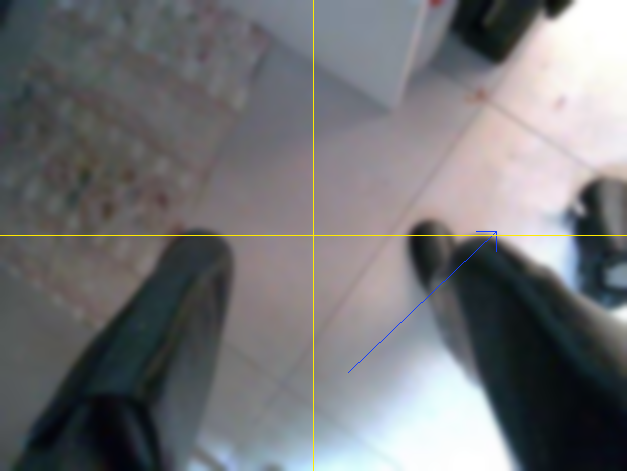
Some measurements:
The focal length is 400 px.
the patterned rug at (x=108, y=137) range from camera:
0.68 m
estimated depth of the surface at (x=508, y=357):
0.08 m
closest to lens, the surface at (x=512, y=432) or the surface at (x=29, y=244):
the surface at (x=512, y=432)
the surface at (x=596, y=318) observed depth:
0.07 m
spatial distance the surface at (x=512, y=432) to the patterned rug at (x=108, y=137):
0.75 m
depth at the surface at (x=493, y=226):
0.60 m
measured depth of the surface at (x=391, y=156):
0.61 m
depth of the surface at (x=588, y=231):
0.55 m
